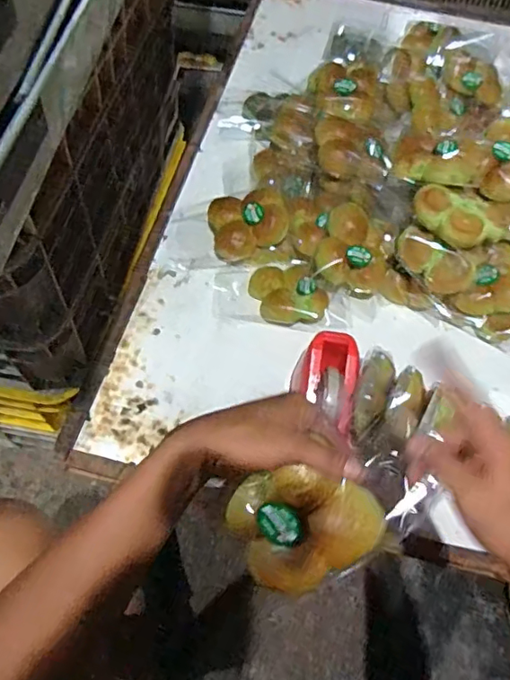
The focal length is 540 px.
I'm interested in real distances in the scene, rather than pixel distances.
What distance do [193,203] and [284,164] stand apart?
0.167 meters

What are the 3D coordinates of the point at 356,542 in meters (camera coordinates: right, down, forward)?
(0.079, 0.157, 0.418)

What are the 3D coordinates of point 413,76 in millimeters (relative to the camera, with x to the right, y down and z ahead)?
(283, -470, 961)

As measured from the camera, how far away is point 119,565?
37.7 cm

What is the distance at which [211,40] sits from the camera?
135.5cm

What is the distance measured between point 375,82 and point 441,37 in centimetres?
31.9

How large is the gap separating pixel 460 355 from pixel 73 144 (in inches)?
22.85

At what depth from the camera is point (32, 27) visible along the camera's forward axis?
1.114ft

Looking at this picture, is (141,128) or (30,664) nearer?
(30,664)

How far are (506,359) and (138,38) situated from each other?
0.658 metres

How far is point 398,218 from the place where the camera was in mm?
813

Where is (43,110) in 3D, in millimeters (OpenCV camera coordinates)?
(-142, -154, 362)

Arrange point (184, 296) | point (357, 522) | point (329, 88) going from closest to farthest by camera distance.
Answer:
point (357, 522) → point (184, 296) → point (329, 88)

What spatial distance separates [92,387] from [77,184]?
10.33 inches

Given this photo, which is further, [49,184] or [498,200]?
[498,200]

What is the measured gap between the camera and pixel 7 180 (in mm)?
330

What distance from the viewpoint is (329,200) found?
2.698ft

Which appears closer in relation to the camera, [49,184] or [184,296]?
[49,184]

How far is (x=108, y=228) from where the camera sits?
27.95 inches

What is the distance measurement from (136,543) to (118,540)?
0.50 inches

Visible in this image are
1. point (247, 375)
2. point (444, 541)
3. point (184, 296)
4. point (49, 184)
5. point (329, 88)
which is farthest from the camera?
point (329, 88)

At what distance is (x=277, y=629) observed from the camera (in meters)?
0.817

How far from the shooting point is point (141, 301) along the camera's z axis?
31.10 inches
